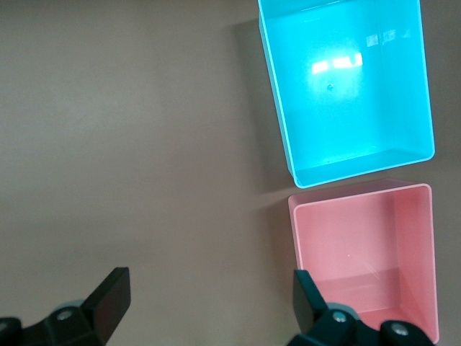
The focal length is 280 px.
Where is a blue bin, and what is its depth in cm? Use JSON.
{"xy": [346, 60], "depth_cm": 53.4}
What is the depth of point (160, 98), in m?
0.545
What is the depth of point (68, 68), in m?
0.536
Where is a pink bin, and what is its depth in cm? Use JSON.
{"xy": [364, 236], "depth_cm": 59.4}
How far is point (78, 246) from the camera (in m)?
0.597
